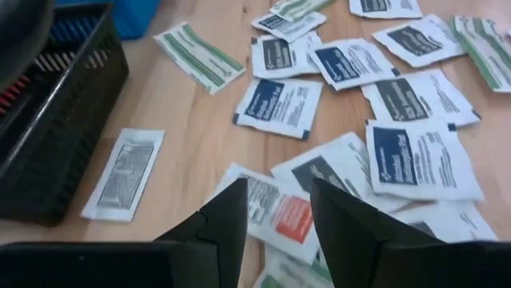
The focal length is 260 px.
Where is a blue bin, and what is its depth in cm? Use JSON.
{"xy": [133, 11], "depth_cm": 21.8}
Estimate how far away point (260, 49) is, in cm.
20.9
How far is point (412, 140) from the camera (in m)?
0.15
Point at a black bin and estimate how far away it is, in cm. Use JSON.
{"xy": [57, 102], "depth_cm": 13.2}
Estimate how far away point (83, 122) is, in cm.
15.5
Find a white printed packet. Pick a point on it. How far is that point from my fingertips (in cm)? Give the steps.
Where the fingertips would meet: at (281, 191), depth ≈ 11.0 cm
White printed packet: at (419, 160), depth ≈ 13.9 cm
Forward = object depth - fingertip depth = 13.9 - 11.0 = 2.9 cm
Right of the fingertips ≈ 7.8 cm
Down from the fingertips ≈ -1.2 cm
Straight-line distance = sqrt(forward^2 + right^2 + down^2) = sqrt(2.9^2 + 7.8^2 + (-1.2)^2) = 8.4 cm
